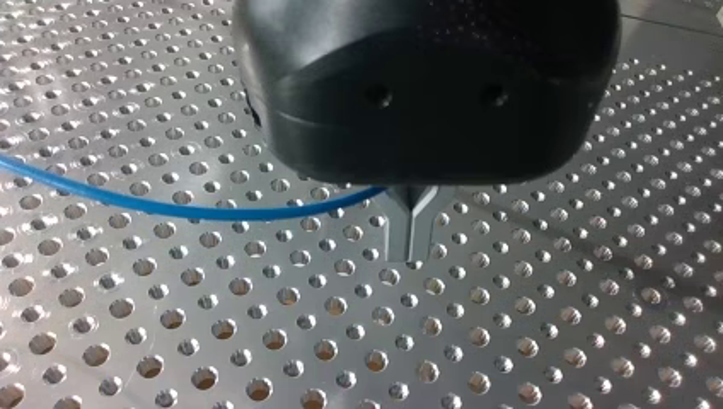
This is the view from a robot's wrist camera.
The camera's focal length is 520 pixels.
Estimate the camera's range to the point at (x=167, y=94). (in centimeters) about 27.9 centimeters
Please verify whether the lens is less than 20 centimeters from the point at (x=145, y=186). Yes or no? no
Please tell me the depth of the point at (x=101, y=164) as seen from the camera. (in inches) about 9.5 inches
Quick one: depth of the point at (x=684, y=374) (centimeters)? about 20.9 centimeters
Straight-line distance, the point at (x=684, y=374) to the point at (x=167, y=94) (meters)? about 0.277 meters
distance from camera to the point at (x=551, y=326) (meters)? about 0.217 meters
